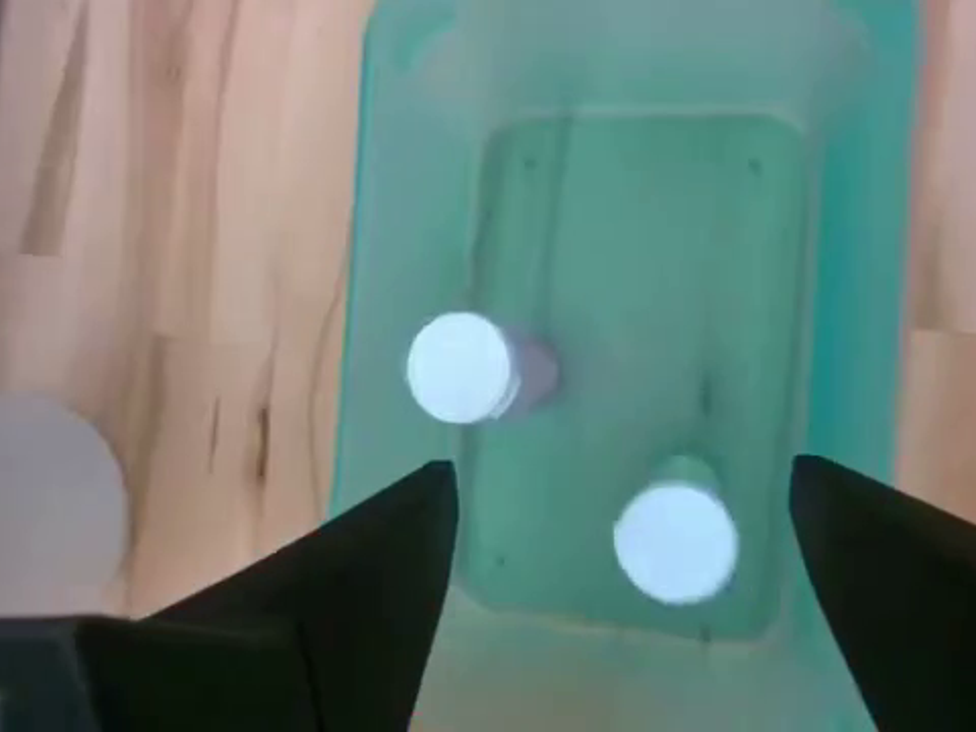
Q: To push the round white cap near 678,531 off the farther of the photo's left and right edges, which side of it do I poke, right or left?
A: Right
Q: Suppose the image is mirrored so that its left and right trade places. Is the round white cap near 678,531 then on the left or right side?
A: Left
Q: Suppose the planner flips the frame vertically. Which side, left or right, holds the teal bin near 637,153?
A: Right
